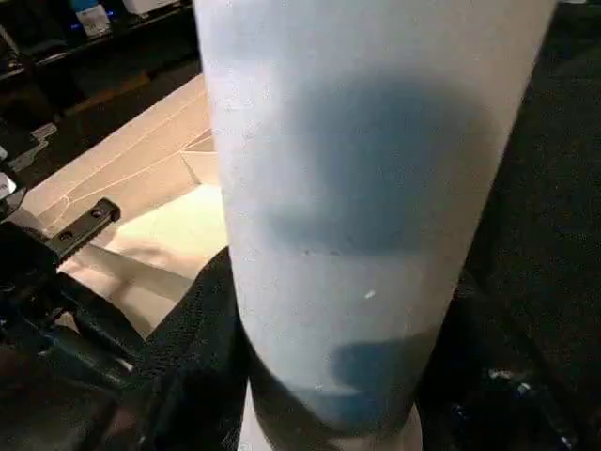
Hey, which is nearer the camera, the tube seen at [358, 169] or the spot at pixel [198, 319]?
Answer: The tube seen at [358, 169].
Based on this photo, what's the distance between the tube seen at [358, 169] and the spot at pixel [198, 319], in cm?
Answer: 4.2 cm.
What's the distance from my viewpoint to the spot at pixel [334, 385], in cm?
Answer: 6.6 cm.
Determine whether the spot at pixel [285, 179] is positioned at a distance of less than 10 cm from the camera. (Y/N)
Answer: Y.
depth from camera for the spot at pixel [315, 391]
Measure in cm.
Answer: 6.8 cm.
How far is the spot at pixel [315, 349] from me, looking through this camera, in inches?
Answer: 2.4 in.
